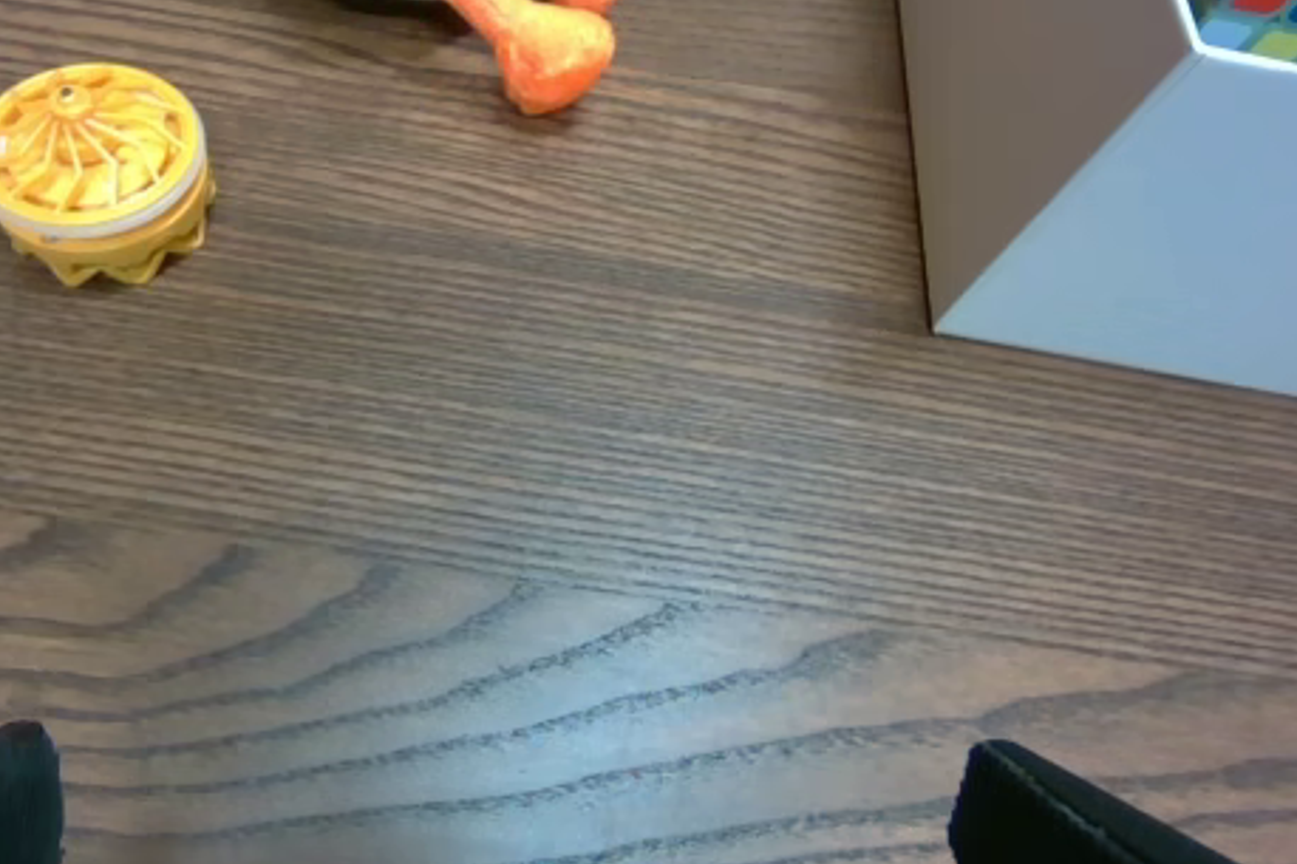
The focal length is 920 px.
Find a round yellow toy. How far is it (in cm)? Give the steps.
Pixel: (92, 174)
Edges: (37, 78), (160, 262)
Apparent size = √((160 - 37)² + (262 - 78)²) = 221 px
True size ≈ 4.9 cm
Distance from the camera = focal length × true size / apparent size = 920 × 4.9 / 221 = 20.4 cm
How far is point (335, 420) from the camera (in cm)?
21.1
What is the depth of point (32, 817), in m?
0.090
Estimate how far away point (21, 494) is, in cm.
19.4
